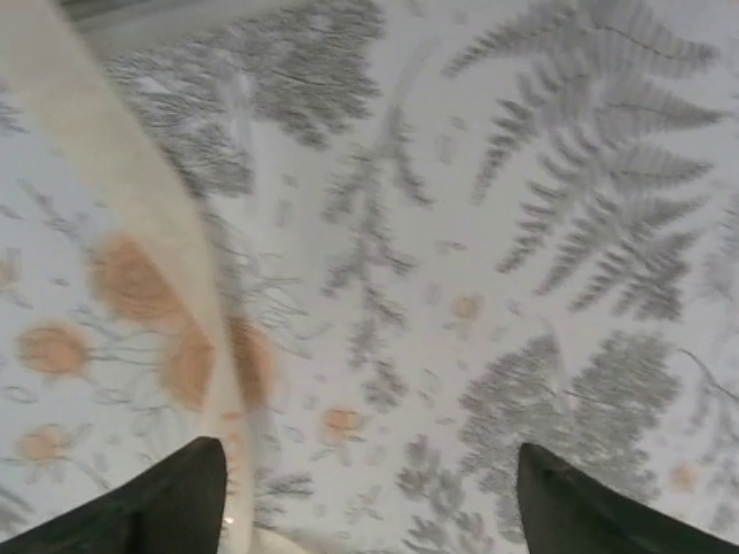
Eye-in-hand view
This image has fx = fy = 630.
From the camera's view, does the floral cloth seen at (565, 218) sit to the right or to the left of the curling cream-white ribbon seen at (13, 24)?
right
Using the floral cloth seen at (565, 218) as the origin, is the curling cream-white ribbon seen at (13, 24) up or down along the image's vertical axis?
up
